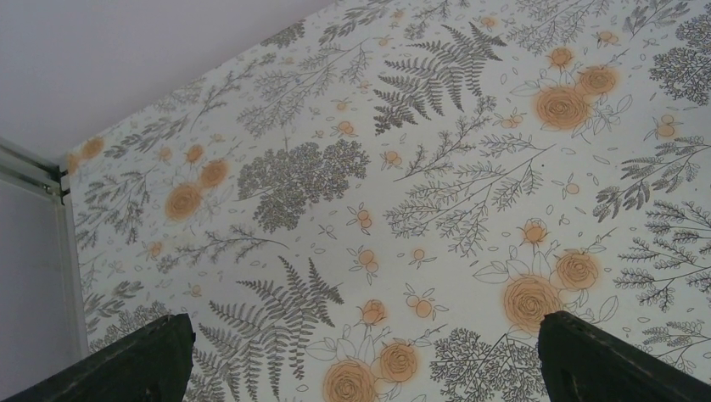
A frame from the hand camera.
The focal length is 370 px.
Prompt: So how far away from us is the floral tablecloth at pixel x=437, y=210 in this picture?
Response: The depth is 12.0 in.

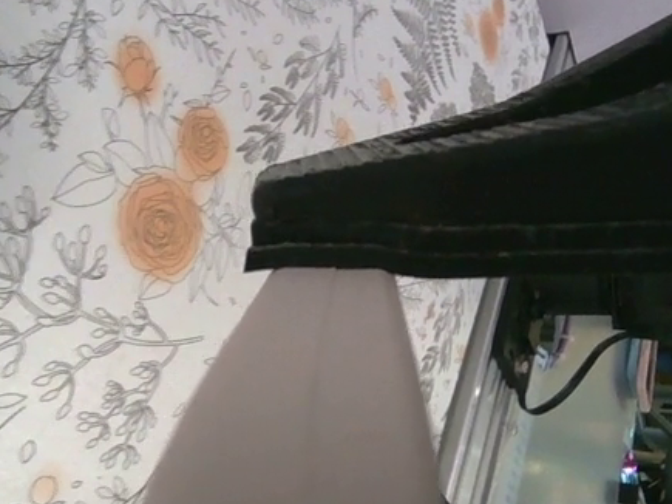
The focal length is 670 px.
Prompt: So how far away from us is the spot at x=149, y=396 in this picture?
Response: The depth is 9.2 in.

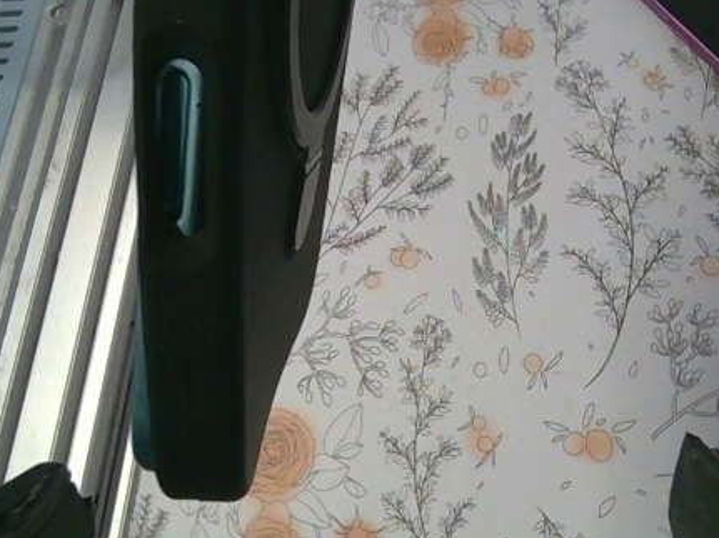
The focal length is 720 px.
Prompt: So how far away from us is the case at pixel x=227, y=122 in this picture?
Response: The depth is 3.1 in.

